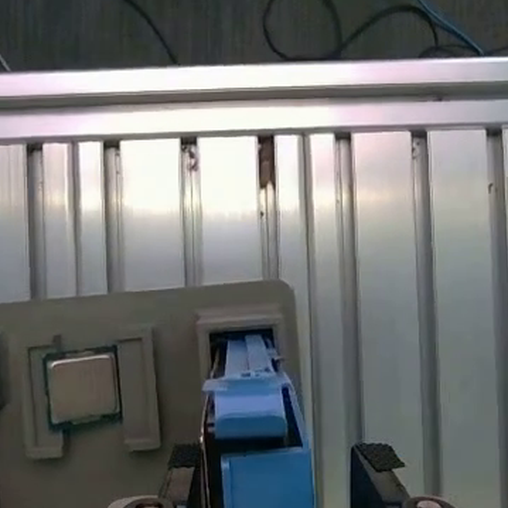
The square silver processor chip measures 1.3 in across.
